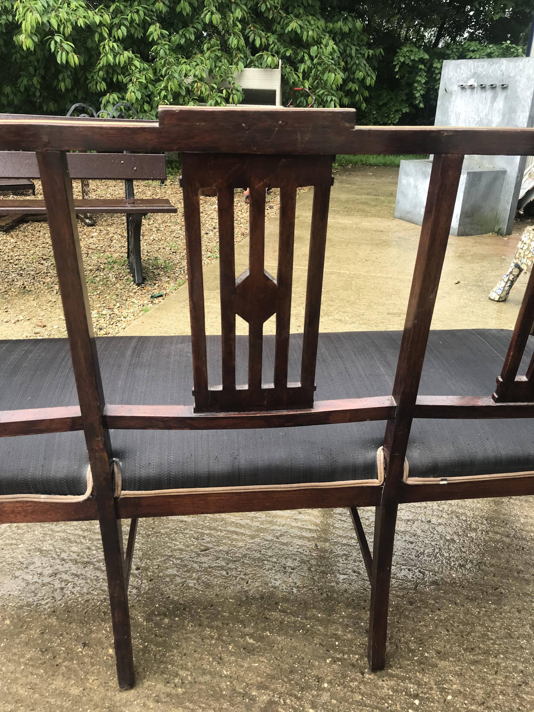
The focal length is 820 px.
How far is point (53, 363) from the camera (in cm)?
166.9
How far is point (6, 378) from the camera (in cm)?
160.1
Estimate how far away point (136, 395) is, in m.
1.553
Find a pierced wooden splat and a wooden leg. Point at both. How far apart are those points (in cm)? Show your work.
Pierced wooden splat: pixel (254, 279), depth ≈ 127.0 cm
Wooden leg: pixel (119, 602), depth ≈ 151.3 cm
Offset across the image ≈ 62.3 cm
Depth offset = 151.3 − 127.0 = 24.3 cm
Straight-line distance = √(offset across the image² + depth offset²) = √(62.3² + 24.3²) = 66.9 cm
